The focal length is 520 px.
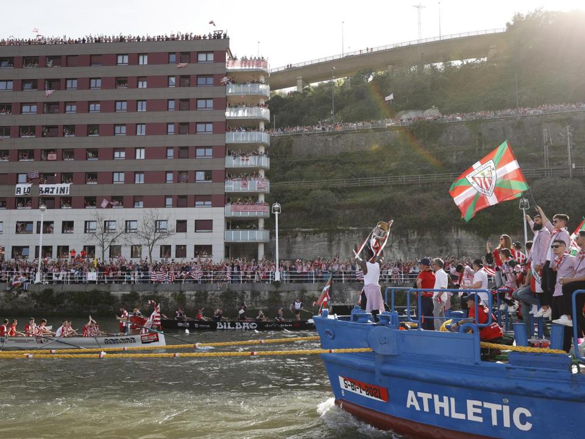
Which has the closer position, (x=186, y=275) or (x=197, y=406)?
(x=197, y=406)

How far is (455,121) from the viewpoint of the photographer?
214 feet

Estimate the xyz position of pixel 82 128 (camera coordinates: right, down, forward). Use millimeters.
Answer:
(-21043, -9131, 51999)

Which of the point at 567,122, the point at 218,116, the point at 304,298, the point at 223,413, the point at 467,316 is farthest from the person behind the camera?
the point at 567,122

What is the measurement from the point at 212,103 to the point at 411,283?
2669 cm

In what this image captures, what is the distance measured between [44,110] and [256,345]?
40.1 m

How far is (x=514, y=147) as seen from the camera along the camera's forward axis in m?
61.6

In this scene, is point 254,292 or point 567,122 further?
point 567,122

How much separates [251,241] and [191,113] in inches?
549

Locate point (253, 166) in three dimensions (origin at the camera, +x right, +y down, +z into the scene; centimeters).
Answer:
(-376, -517, 5053)

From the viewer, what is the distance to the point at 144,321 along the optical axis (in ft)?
80.3

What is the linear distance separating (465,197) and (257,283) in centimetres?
2476

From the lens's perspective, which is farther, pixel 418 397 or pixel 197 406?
pixel 197 406

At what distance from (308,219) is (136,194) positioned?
59.5 feet

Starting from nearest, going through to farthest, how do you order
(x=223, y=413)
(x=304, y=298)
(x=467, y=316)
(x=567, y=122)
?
(x=467, y=316) → (x=223, y=413) → (x=304, y=298) → (x=567, y=122)

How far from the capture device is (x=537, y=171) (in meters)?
55.7

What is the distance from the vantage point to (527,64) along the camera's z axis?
2890 inches

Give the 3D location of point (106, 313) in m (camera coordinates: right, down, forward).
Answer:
(-13.72, 6.94, 38.26)

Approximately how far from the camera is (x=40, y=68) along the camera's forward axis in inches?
2090

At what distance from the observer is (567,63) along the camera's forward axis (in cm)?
6996

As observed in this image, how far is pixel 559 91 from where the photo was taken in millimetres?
67870

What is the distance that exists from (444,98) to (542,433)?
73857 mm

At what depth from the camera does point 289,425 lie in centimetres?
1225
